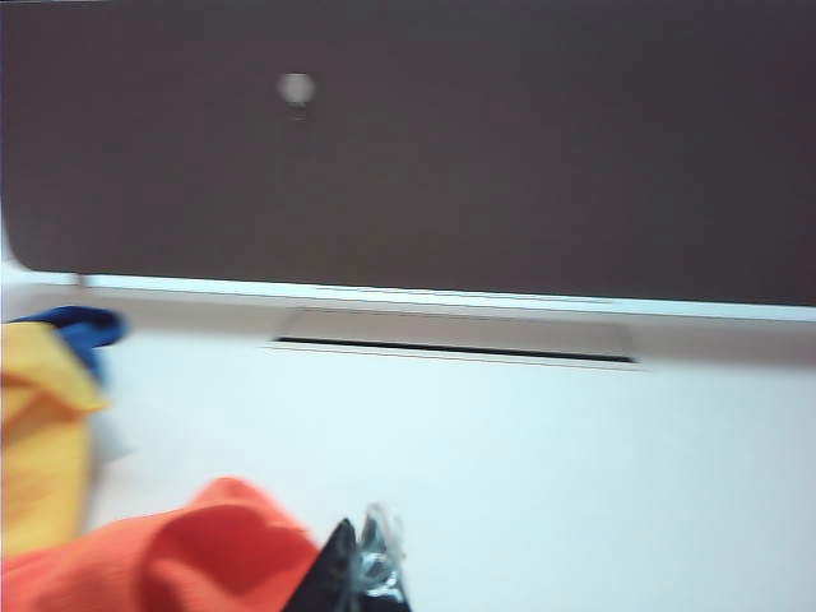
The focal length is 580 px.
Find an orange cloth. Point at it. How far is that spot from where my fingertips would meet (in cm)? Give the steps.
Where the fingertips would meet: at (361, 529), depth ≈ 9.6 cm
Orange cloth: at (225, 553), depth ≈ 28.7 cm
Ahead = object depth - fingertip depth = 28.7 - 9.6 = 19.1 cm
Right of the fingertips ≈ -8.5 cm
Down from the fingertips ≈ 8.6 cm
Total distance = √(ahead² + right² + down²) = √(19.1² + (-8.5)² + 8.6²) = 22.6 cm
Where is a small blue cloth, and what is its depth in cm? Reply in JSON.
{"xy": [86, 328], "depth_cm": 60.9}
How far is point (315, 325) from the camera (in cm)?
65.6
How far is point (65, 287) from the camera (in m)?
0.779
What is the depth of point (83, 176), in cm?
71.0
